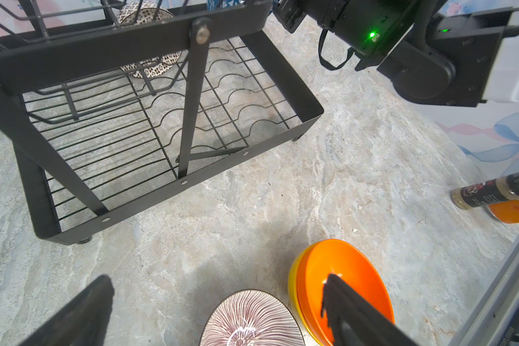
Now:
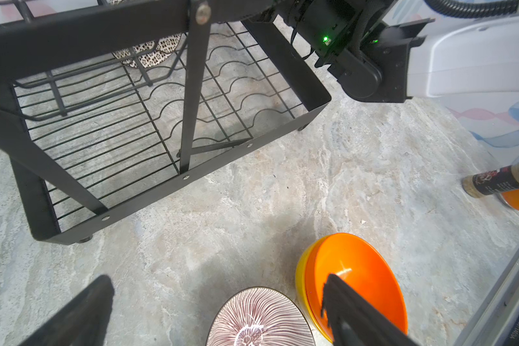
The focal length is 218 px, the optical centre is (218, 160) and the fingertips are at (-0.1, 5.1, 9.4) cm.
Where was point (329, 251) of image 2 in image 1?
[320, 257]
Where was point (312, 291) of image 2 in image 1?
[304, 296]
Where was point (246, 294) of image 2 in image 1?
[239, 297]
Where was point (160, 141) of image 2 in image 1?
[159, 147]
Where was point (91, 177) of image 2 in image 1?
[93, 180]
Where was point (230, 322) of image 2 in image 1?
[223, 325]
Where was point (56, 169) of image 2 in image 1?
[66, 169]
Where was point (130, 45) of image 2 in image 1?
[137, 60]
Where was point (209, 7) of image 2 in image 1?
[208, 30]
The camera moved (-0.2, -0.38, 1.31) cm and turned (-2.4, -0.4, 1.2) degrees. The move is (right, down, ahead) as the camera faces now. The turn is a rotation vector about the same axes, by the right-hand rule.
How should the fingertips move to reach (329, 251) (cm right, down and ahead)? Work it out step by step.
Match in image 1: (320, 257)
Lens distortion: small
Without the rotation = (320, 257) rotated by (2.4, 0.4, -1.2) degrees = (322, 244)
Disparity in x = 322 - 329 = -7 px, too small to triangulate
Estimated depth ~ 25.6 cm
Right of the camera ~ 13.1 cm
Down from the camera ~ 10.0 cm
Offset = (right, down, depth) - fingertips = (13.1, 10.0, 25.6) - (-0.1, 5.1, 9.4) = (13.2, 4.9, 16.2) cm
Would closing now pinch that exact spot? no
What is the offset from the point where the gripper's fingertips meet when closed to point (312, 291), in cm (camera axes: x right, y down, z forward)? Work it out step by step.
Match in image 1: (304, 296)
Lens distortion: small
Without the rotation = (304, 296) rotated by (2.4, 0.4, -1.2) degrees = (306, 282)
Disparity in y = 282 - 291 = -9 px, too small to triangulate
Estimated depth ~ 22.3 cm
Right of the camera ~ 9.7 cm
Down from the camera ~ 12.5 cm
Offset = (right, down, depth) - fingertips = (9.7, 12.5, 22.3) - (-0.1, 5.1, 9.4) = (9.8, 7.4, 12.9) cm
Would closing now pinch that exact spot? no
